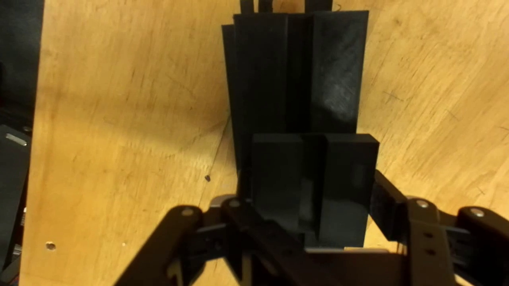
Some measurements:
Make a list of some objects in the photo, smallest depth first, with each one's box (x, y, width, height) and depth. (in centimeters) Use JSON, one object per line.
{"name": "black plastic part", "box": [223, 11, 145, 159], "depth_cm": 14.8}
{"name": "black plastic part", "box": [238, 134, 141, 113], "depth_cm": 15.1}
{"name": "black plastic part", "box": [0, 126, 31, 146], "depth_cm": 30.8}

